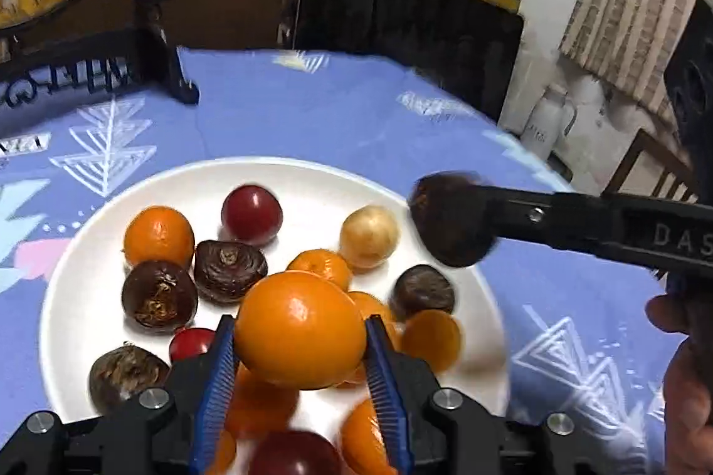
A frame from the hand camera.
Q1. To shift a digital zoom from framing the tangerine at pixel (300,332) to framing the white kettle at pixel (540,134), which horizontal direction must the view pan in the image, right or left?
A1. right

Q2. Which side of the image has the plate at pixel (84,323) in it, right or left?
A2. left

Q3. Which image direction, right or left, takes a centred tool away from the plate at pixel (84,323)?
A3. right

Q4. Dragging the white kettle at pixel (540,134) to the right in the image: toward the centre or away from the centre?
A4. away from the centre

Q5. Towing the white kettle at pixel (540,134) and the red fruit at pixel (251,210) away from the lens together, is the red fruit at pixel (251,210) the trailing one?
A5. yes

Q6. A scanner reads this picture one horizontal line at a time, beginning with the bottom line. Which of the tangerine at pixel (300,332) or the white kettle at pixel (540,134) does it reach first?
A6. the tangerine

